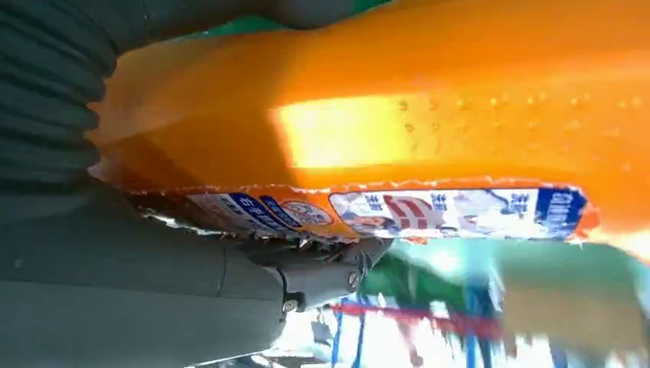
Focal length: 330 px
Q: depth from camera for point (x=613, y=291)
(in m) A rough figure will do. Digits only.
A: 0.57
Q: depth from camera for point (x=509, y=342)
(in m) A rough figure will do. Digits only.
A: 0.64
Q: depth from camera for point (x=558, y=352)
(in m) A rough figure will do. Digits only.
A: 0.59
